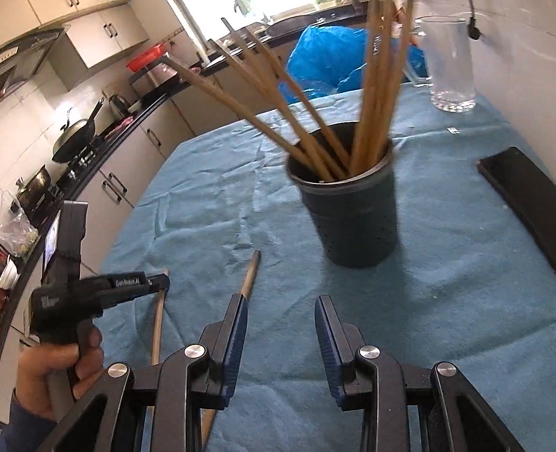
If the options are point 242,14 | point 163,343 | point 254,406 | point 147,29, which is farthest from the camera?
point 147,29

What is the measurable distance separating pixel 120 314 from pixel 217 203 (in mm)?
216

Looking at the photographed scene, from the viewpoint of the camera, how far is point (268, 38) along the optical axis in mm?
1172

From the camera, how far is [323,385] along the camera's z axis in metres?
0.165

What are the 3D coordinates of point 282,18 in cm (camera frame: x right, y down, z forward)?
(3.3, -154.2, 147.4)

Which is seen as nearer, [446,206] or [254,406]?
[254,406]

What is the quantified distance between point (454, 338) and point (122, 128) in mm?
1566

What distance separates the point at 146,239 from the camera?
393 mm

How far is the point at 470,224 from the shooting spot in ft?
0.650

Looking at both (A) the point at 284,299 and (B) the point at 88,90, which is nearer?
(A) the point at 284,299

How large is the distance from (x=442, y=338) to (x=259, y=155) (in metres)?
0.363

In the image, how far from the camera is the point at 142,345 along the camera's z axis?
251 mm

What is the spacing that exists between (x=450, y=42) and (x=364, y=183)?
313 mm

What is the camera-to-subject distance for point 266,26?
132.2 centimetres

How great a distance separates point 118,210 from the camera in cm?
106.1

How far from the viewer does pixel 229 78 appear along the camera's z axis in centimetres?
133.3

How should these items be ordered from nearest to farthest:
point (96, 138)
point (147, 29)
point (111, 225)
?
1. point (111, 225)
2. point (96, 138)
3. point (147, 29)

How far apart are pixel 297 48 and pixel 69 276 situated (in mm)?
741

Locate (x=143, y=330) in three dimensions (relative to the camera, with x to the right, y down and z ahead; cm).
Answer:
(-16.4, 12.6, 26.7)

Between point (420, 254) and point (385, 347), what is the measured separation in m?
0.087

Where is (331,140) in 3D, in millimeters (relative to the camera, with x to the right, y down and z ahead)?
(43, -69, 201)

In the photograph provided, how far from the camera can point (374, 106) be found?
0.550 feet

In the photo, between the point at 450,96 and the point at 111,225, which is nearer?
the point at 450,96
